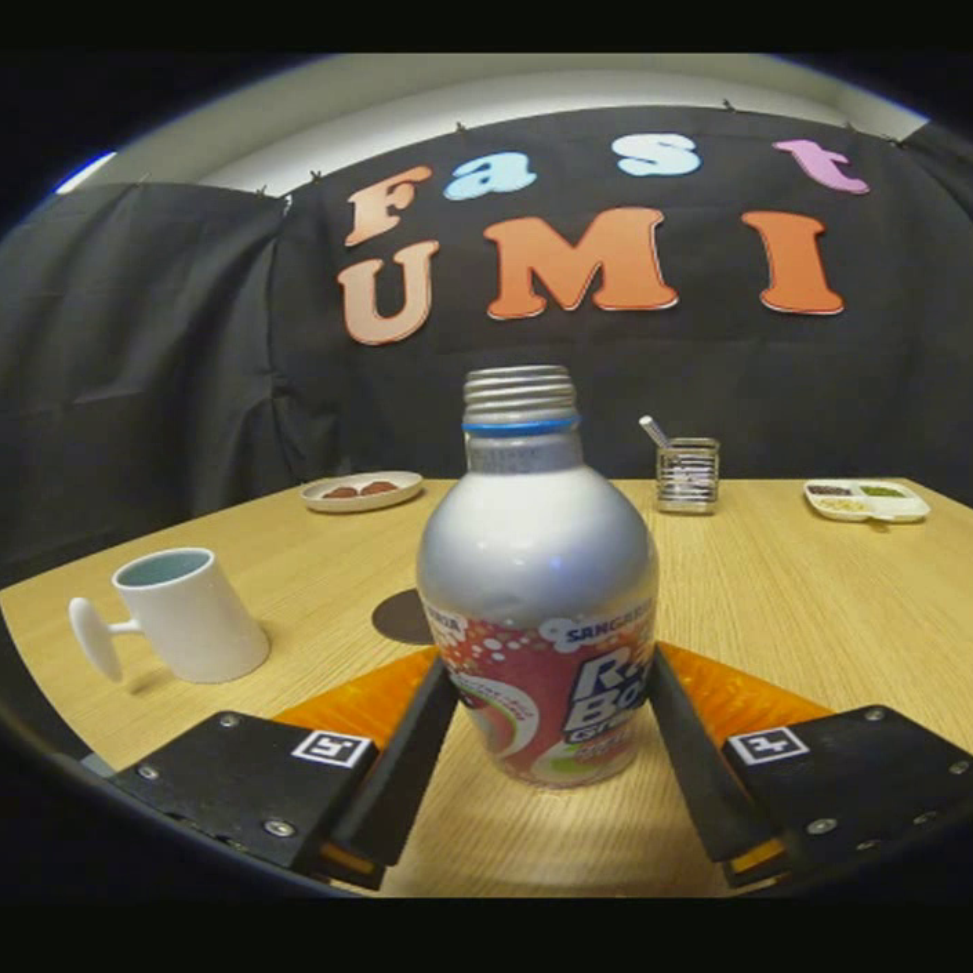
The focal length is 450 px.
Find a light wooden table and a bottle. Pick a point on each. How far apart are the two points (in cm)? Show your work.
Light wooden table: at (886, 616), depth ≈ 25.9 cm
Bottle: at (538, 588), depth ≈ 9.8 cm
Offset across the image ≈ 27.9 cm
Depth offset = 25.9 - 9.8 = 16.1 cm
Total distance = √(offset across the image² + depth offset²) = √(27.9² + 16.1²) = 32.2 cm
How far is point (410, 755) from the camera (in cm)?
8.7
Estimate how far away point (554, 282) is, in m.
0.888
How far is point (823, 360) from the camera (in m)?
0.778
